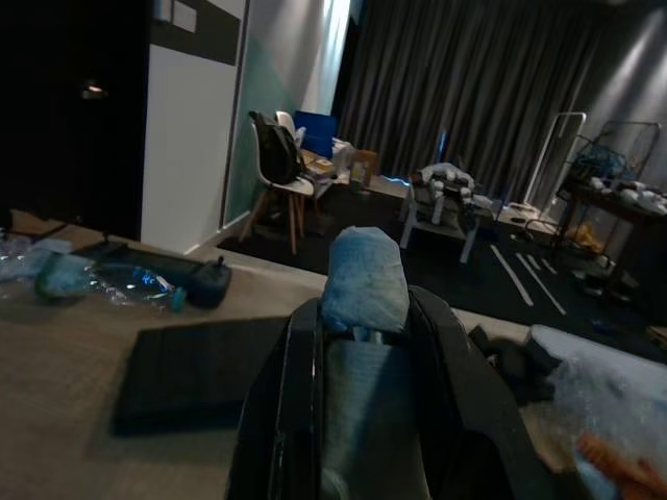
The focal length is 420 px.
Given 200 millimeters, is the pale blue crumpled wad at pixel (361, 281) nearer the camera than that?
yes

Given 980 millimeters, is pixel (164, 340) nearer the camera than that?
yes

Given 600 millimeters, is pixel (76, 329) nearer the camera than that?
yes

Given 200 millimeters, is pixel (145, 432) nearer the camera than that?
no

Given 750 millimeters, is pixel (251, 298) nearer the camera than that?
yes

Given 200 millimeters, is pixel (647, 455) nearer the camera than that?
no

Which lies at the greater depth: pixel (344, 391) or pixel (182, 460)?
pixel (182, 460)

